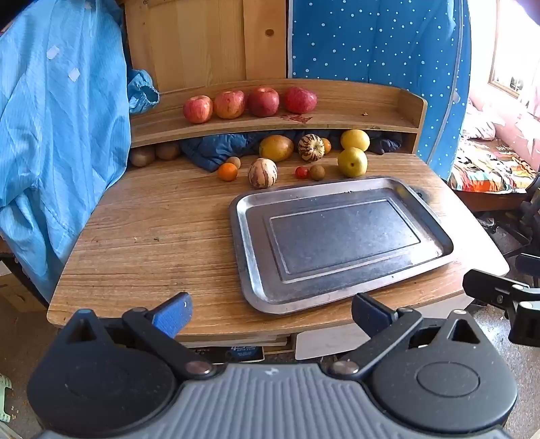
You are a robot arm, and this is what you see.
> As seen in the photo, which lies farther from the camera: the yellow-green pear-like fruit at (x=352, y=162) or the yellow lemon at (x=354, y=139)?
I think the yellow lemon.
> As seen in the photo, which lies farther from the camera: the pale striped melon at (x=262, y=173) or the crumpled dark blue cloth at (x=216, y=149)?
I think the crumpled dark blue cloth.
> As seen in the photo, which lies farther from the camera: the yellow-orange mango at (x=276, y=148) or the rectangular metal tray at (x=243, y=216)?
I think the yellow-orange mango.
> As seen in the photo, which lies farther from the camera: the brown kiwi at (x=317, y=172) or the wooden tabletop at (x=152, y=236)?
I think the brown kiwi.
